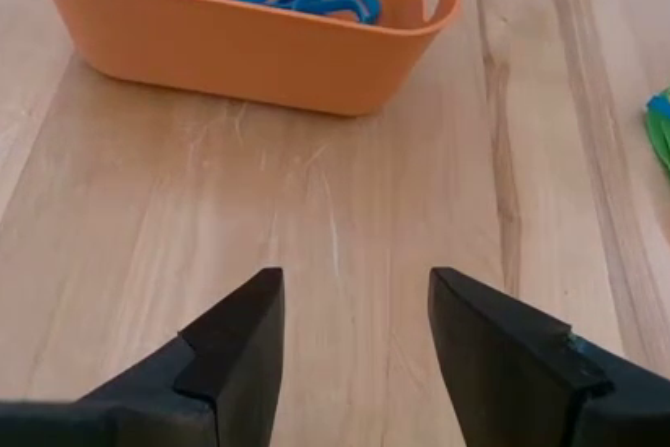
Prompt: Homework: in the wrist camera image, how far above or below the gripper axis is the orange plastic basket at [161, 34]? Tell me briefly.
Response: Offset is 2.0 inches up.

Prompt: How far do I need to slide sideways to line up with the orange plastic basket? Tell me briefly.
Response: From here, 2.4 inches to the left.

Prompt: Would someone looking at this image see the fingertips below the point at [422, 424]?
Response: No.

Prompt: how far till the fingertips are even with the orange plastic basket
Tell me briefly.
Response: Roughly 3.7 inches.

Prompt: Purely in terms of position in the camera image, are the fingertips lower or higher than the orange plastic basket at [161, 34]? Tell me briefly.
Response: In the camera image, the fingertips appear lower than the orange plastic basket at [161, 34].

